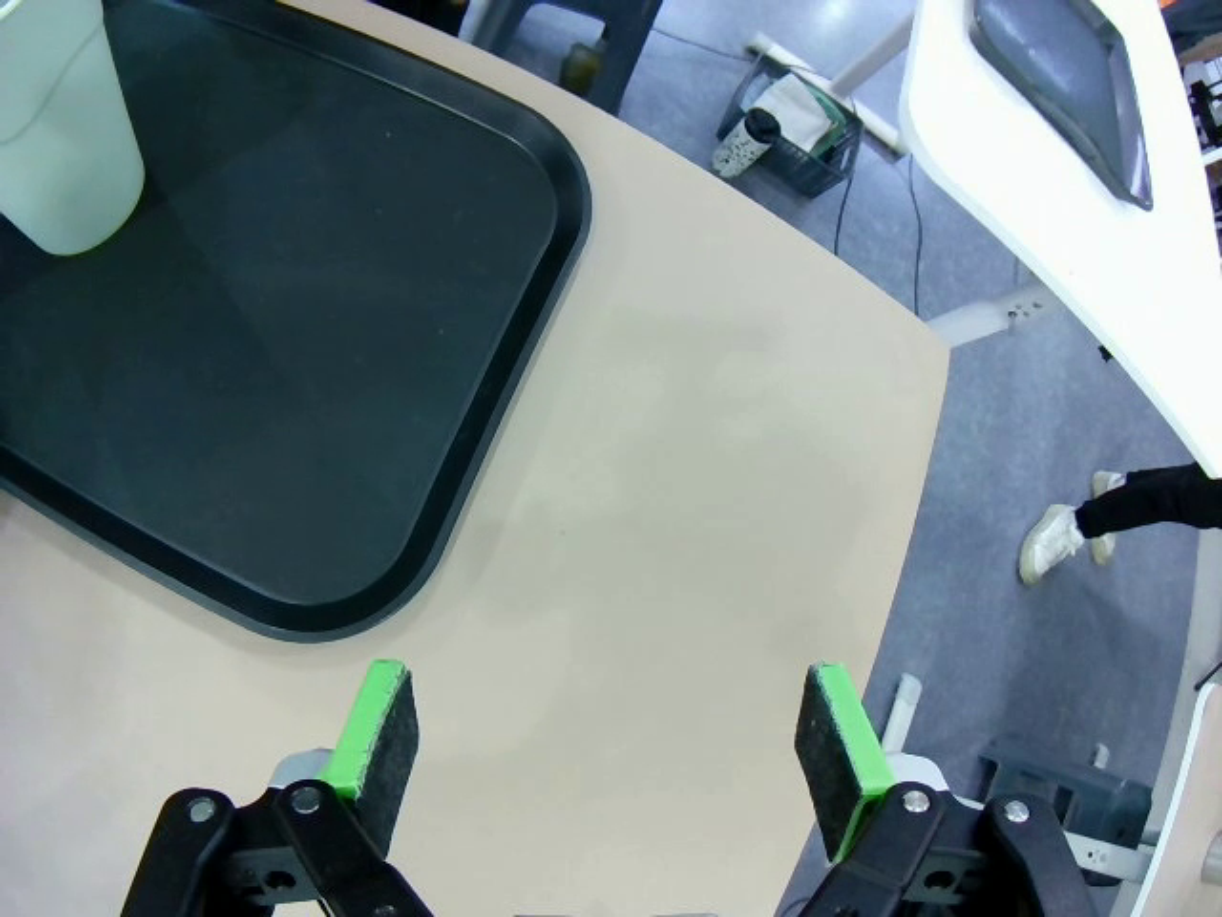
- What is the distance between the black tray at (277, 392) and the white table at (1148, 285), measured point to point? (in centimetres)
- 75.9 centimetres.
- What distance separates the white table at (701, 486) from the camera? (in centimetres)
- 32.9 centimetres.
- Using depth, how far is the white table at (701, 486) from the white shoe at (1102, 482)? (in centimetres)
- 202.6 centimetres.
